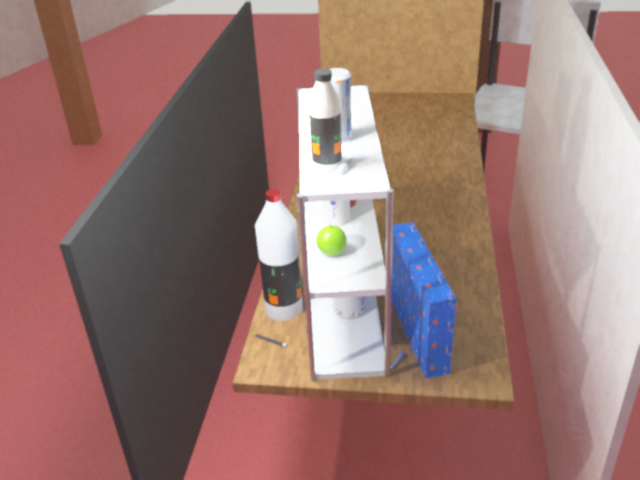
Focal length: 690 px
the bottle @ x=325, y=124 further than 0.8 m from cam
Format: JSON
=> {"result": true}
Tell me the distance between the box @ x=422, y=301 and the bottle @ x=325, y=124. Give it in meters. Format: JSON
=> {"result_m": 0.40}
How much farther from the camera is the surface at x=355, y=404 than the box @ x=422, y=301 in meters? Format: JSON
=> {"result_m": 0.82}
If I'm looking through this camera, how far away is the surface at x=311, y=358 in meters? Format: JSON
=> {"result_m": 1.38}
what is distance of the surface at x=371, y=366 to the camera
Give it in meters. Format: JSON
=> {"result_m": 1.43}
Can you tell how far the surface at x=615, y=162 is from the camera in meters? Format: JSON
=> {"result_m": 1.41}
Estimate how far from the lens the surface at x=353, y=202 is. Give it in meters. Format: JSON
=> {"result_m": 1.54}
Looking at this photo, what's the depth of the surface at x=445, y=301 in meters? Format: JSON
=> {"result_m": 1.31}
